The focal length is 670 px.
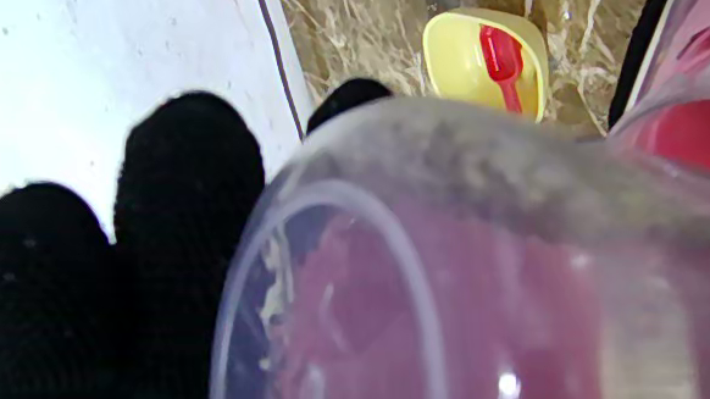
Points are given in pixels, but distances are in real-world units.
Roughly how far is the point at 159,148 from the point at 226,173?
0.41 inches

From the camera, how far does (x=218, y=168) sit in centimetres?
9.9

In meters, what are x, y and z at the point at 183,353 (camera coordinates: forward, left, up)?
(0.091, 0.024, -0.021)

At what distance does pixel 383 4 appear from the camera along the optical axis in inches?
21.81

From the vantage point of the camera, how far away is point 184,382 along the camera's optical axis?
9.0 cm

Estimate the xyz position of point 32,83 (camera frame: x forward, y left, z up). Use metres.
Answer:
(0.429, 0.207, 0.074)

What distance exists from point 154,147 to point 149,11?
1.429 feet

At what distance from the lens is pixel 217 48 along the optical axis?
0.562 metres

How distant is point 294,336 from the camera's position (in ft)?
0.264

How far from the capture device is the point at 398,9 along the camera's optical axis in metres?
0.546

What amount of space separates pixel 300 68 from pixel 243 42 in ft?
0.289

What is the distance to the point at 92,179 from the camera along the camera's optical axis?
484 millimetres

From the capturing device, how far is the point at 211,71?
1.841ft

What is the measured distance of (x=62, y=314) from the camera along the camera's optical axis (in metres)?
0.085

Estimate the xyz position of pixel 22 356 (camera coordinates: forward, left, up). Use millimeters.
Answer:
(85, 43, -20)
